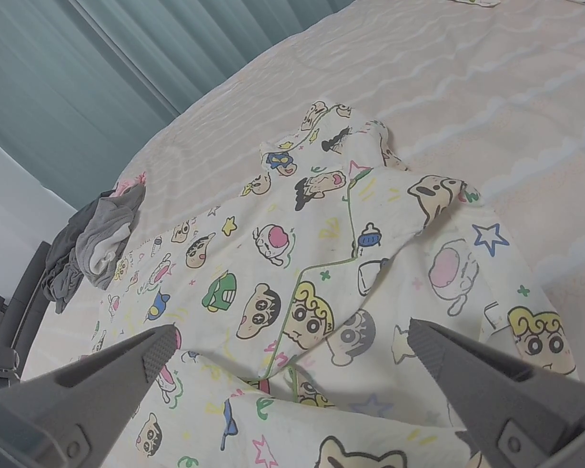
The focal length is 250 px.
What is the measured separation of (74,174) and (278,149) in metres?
2.344

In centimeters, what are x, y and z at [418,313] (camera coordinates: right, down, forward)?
(7.6, 4.9, 14.0)

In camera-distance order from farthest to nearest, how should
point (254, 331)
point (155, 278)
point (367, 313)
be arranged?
point (155, 278) → point (254, 331) → point (367, 313)

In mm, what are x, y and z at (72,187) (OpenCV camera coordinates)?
(-2034, -378, 1764)

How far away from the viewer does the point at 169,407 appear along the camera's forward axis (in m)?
0.191

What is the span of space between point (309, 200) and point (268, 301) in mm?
106

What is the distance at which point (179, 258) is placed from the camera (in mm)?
315

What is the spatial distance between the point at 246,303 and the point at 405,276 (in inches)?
5.71

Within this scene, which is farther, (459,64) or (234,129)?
(234,129)

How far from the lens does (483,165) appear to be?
0.559 feet

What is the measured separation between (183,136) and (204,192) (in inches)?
21.61

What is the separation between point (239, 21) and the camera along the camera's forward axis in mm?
1060

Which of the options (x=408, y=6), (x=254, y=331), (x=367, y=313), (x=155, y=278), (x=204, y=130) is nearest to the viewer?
(x=367, y=313)

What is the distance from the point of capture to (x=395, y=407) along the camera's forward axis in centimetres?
12.2

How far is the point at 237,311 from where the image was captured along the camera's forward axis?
0.231m

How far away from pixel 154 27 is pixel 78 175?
1.446 m

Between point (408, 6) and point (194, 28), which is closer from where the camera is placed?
point (408, 6)

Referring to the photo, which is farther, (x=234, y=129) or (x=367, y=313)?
(x=234, y=129)

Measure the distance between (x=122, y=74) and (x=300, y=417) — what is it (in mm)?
1849

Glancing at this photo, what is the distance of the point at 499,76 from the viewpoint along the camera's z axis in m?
0.194

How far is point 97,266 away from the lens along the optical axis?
1.479 feet

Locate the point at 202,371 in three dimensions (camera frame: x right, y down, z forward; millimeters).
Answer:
(-75, 117, 189)

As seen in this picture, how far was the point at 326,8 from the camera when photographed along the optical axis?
3.433 feet
